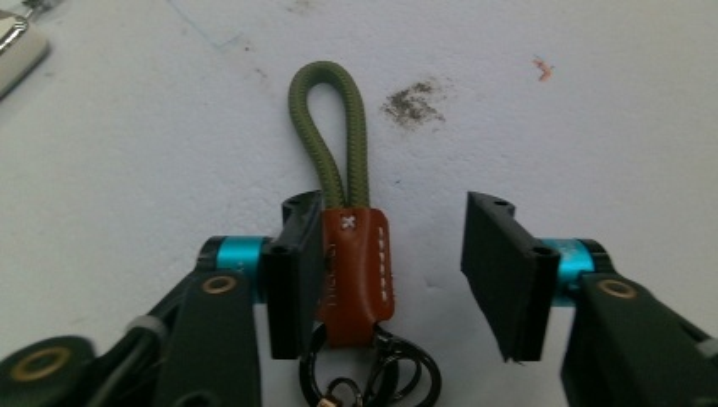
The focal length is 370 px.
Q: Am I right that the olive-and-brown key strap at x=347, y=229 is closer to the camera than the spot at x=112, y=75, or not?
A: yep
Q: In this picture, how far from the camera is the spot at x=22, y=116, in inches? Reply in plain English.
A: The range from the camera to the spot at x=22, y=116 is 5.8 inches.
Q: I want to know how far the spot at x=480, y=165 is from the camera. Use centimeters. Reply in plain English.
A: The camera sees the spot at x=480, y=165 at a depth of 13.2 centimeters.
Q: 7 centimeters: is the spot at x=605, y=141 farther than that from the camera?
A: yep
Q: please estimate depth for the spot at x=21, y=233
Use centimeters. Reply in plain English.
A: The z-distance from the camera to the spot at x=21, y=233 is 12.8 centimeters.
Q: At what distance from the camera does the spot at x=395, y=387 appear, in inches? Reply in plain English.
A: Relative to the camera, the spot at x=395, y=387 sits at a depth of 3.6 inches.
